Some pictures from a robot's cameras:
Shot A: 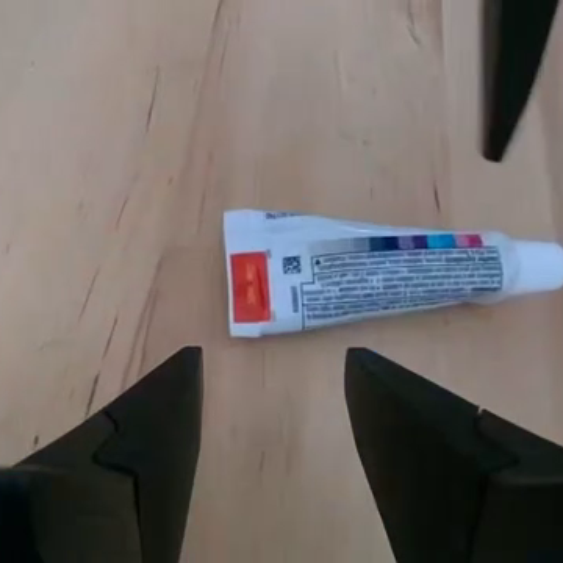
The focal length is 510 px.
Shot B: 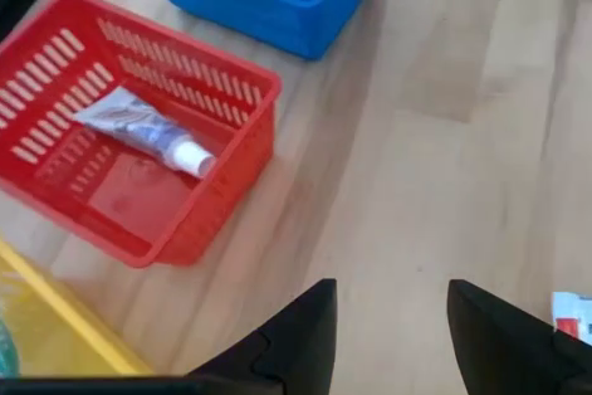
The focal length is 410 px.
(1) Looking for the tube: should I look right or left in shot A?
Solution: right
